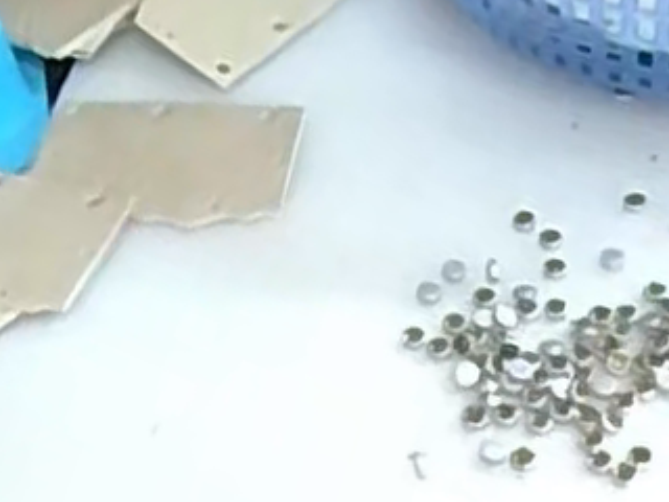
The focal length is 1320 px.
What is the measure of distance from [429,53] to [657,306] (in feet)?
0.447

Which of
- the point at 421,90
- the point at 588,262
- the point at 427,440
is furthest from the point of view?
the point at 421,90

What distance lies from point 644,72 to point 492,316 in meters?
0.097

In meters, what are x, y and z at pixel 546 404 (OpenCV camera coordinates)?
(0.056, 0.041, 0.346)

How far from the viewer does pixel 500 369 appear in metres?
0.355

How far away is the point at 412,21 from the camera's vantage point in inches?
18.55

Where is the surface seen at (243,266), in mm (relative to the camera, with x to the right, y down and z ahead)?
(-27, 5, 397)

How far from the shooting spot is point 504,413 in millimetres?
345

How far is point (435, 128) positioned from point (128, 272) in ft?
0.364

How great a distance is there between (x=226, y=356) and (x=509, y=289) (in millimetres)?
82

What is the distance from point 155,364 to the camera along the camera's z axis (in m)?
0.370

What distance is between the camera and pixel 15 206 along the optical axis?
414mm

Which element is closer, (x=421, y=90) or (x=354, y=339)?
(x=354, y=339)

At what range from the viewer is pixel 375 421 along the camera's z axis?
0.348 m

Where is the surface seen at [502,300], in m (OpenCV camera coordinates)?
(0.048, 0.014, 0.373)

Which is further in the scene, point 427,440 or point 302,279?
point 302,279

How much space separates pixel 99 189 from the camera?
0.418 m

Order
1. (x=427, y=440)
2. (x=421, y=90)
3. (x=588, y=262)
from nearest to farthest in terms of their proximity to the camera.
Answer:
(x=427, y=440), (x=588, y=262), (x=421, y=90)

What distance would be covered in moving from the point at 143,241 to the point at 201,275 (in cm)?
2.3

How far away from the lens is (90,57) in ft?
1.539

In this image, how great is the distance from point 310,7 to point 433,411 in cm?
18.8

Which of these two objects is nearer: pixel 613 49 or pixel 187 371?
pixel 187 371

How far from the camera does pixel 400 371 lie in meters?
0.359
